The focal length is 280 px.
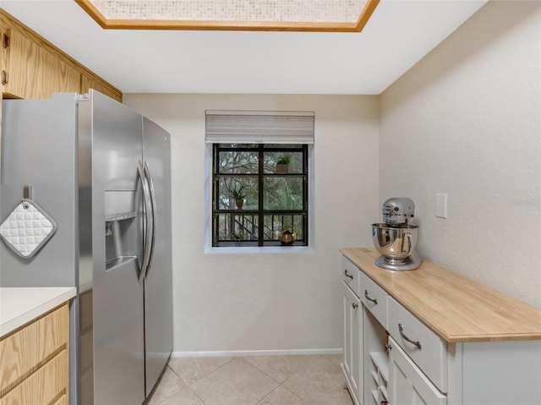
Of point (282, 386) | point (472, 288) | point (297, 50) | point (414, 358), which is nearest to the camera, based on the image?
point (414, 358)

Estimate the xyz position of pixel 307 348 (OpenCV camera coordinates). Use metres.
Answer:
(0.31, 1.24, 2.39)

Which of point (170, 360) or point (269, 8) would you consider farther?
point (170, 360)

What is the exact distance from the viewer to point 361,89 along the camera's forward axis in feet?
7.29

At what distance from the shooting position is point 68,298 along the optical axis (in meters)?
1.21

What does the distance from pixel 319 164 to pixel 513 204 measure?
4.66 feet

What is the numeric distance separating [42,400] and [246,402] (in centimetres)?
119

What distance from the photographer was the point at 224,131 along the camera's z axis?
2.35m

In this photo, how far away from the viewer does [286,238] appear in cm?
260

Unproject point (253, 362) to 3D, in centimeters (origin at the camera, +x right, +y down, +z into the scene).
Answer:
(-14, 130, 228)

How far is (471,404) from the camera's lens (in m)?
0.83

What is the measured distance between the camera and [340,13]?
1360 millimetres

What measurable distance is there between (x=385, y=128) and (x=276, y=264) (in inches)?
56.2

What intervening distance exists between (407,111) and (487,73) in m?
0.69

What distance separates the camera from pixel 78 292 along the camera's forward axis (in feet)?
4.10

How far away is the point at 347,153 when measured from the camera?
2.39 m

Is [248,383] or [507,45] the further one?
[248,383]

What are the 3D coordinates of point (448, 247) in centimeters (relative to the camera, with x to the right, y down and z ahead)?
(95, 24, 150)

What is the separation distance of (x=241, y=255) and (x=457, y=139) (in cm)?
170

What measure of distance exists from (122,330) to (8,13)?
62.4 inches

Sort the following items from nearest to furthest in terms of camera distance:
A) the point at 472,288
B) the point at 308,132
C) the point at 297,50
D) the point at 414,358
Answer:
1. the point at 414,358
2. the point at 472,288
3. the point at 297,50
4. the point at 308,132

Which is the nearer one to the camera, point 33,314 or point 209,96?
point 33,314

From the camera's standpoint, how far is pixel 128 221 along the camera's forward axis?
1566 mm
